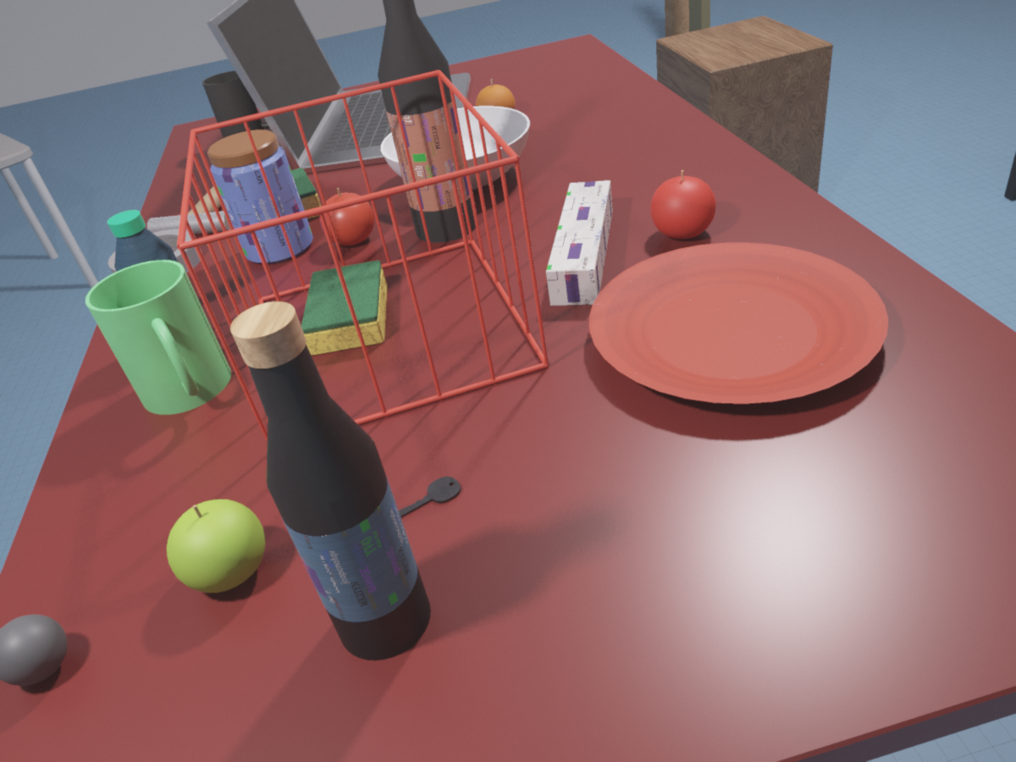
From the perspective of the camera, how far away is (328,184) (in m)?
1.094

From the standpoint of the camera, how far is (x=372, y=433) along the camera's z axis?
64.5 centimetres

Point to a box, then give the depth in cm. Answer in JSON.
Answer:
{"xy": [580, 245], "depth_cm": 76.5}

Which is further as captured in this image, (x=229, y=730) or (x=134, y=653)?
(x=134, y=653)

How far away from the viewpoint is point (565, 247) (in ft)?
2.512

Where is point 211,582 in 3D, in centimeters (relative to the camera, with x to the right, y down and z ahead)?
(-19.4, 13.1, 50.5)

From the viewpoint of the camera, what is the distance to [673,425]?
598 mm

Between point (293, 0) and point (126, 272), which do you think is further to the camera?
point (293, 0)

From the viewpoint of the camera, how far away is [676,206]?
0.784m

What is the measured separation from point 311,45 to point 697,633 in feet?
4.007

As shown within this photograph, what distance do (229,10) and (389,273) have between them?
514 millimetres

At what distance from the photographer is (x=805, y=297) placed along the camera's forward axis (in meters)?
0.695

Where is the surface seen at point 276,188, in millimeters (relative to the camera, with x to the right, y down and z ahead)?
(-261, -217, 873)

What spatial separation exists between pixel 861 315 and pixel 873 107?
2.472 metres

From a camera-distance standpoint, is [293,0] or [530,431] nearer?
[530,431]

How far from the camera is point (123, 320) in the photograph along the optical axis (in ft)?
2.122

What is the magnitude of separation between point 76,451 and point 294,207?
0.367 meters

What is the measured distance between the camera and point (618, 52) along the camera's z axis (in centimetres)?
369.6

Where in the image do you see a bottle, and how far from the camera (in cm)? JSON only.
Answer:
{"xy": [332, 493], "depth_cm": 38.9}
